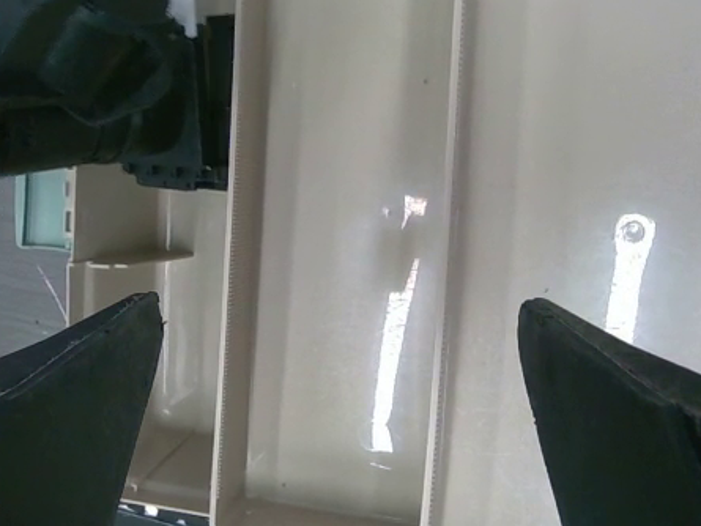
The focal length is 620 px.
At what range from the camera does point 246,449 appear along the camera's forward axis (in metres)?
0.388

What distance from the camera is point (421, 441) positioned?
367 mm

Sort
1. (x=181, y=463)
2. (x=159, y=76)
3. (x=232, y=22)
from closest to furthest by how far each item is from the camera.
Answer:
(x=159, y=76) < (x=232, y=22) < (x=181, y=463)

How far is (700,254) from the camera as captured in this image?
273mm

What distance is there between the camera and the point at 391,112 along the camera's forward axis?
353 millimetres

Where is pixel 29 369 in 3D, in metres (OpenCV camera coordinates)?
(-0.050, 0.017, 0.096)

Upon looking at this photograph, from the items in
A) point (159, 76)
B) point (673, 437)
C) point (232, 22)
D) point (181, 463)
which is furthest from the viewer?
point (181, 463)

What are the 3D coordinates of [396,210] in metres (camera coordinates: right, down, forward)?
(0.026, -0.031, 0.357)

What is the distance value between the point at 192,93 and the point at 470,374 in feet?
0.681

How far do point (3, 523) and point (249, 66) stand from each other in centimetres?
30.1

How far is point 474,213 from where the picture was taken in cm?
28.8

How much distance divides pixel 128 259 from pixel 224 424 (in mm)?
170

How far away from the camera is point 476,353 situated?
0.293 m

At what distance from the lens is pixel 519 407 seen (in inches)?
11.56

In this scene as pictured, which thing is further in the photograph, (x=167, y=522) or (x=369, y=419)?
(x=167, y=522)

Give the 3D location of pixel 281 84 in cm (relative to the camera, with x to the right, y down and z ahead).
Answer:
(-4.1, -10.7, 36.5)

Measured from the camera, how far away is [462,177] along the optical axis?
0.286m

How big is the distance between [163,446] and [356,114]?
31.0cm

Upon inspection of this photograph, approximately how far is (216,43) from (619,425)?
0.311 metres

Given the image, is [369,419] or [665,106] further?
[369,419]

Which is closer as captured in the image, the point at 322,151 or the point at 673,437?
the point at 673,437

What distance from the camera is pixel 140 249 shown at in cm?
49.6

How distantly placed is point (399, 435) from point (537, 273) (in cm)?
14.0
